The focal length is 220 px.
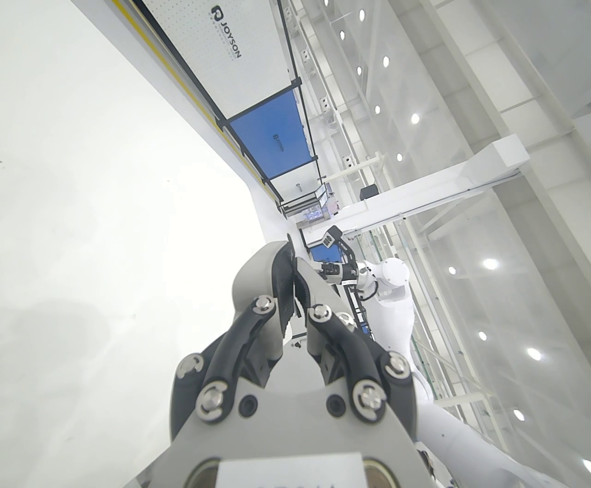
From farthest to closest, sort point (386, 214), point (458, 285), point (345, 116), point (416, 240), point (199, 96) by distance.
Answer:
point (345, 116), point (416, 240), point (458, 285), point (386, 214), point (199, 96)

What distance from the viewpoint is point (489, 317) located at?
3.419 metres

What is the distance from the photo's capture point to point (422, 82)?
3.243m

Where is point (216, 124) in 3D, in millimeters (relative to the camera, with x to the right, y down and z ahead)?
(-803, -1434, 2236)

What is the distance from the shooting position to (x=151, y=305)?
0.838ft

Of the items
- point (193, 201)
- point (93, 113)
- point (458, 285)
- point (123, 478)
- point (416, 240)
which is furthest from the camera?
point (416, 240)

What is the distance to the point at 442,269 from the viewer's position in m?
4.271

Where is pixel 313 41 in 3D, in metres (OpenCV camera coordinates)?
(0.557, -5.394, 5.115)

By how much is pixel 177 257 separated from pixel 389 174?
543.7 centimetres

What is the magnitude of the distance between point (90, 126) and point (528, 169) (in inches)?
132.30

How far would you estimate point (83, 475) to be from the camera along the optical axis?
0.143 m

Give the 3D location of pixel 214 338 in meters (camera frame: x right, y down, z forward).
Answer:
(-0.126, 0.132, 0.341)

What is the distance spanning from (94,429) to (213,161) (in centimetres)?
56.4

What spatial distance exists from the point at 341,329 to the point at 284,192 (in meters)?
4.023

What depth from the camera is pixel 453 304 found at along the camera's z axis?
421.0 centimetres

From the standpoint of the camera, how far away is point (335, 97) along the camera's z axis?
510.9cm

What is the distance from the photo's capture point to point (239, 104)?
206.9cm

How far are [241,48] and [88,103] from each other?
202.3cm

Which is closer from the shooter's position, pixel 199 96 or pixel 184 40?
pixel 184 40

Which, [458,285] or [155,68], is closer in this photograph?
[155,68]

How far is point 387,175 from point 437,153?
4.571 feet

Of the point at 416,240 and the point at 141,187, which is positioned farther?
the point at 416,240

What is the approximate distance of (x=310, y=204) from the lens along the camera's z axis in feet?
13.437
